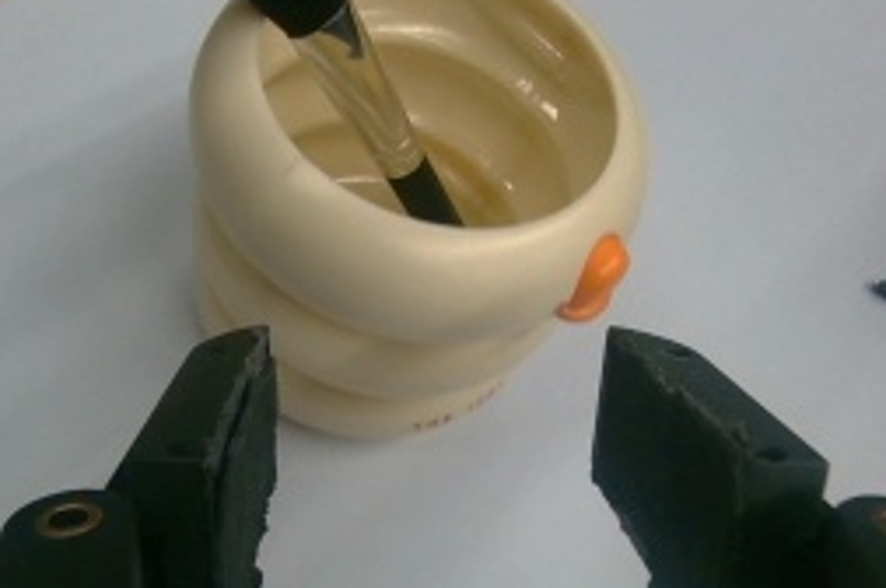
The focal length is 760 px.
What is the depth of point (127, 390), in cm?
21.8
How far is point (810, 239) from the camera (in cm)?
29.5
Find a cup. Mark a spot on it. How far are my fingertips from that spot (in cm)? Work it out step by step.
Where the fingertips would meet: at (440, 383), depth ≈ 11.2 cm
Cup: at (411, 306), depth ≈ 14.7 cm
Ahead = object depth - fingertip depth = 14.7 - 11.2 = 3.5 cm
Right of the fingertips ≈ -0.2 cm
Down from the fingertips ≈ -1.3 cm
Total distance = √(ahead² + right² + down²) = √(3.5² + (-0.2)² + (-1.3)²) = 3.7 cm
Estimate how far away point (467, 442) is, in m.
0.231
